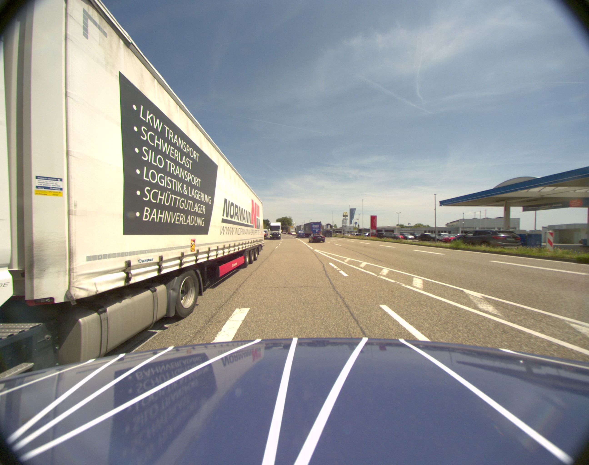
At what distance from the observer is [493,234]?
555 inches

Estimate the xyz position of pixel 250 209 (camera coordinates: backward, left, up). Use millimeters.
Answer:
(-9913, 2190, 1237)

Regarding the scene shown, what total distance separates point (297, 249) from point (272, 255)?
3.17 metres

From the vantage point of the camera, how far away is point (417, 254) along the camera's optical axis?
499 inches

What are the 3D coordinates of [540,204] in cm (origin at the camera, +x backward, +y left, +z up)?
(-2008, -2374, 290)

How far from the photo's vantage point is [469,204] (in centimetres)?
2639

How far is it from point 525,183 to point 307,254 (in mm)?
18491

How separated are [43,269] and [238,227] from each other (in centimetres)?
581

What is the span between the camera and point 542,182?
1540 cm

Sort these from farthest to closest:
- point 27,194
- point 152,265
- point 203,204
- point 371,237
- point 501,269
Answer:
1. point 371,237
2. point 501,269
3. point 203,204
4. point 152,265
5. point 27,194

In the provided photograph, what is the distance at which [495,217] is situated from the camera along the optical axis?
65.7 metres

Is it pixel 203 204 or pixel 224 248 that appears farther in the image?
pixel 224 248

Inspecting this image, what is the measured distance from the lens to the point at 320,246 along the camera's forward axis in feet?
67.8

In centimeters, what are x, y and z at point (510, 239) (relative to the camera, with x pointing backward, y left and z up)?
(-1363, -1419, -32)

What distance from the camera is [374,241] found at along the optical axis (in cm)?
2576

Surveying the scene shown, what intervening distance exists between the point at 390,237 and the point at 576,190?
16676mm

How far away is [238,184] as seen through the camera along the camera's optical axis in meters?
8.12

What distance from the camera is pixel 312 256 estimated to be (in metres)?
13.3

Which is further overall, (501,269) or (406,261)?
(406,261)

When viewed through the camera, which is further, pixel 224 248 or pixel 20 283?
pixel 224 248

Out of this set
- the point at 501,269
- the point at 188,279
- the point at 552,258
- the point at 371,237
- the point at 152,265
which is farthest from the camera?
the point at 371,237

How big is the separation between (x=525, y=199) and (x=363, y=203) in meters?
22.0

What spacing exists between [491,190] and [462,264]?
1628 cm
